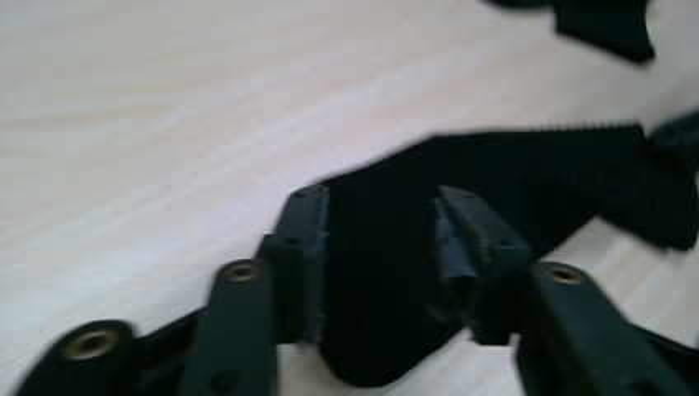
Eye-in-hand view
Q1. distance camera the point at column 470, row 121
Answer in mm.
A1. 208 millimeters

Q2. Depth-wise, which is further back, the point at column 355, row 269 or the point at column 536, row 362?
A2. The point at column 355, row 269

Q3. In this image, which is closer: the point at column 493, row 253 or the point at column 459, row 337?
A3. The point at column 493, row 253

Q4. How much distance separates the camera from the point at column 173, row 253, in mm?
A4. 139 millimeters

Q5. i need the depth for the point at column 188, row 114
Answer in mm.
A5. 177 millimeters

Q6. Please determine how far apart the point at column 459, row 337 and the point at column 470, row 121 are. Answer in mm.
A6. 127 millimeters

